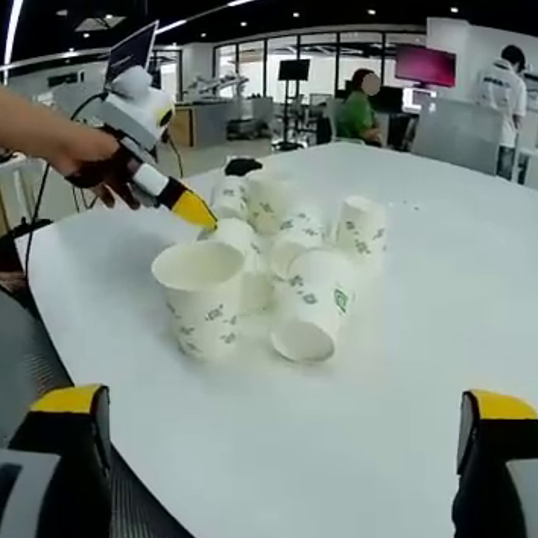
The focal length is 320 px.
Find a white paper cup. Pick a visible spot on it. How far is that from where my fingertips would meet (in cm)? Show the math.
Where the fingertips would meet: pixel (309, 369), depth ~ 12.8 cm
White paper cup: pixel (316, 295), depth ~ 24.9 cm
Ahead = object depth - fingertip depth = 24.9 - 12.8 = 12.1 cm
Right of the fingertips ~ 1.6 cm
Down from the fingertips ~ -1.1 cm
Distance = sqrt(ahead**2 + right**2 + down**2) = sqrt(12.1**2 + 1.6**2 + (-1.1)**2) = 12.3 cm
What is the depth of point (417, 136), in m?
1.580
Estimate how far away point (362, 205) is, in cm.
35.9
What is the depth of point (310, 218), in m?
0.380
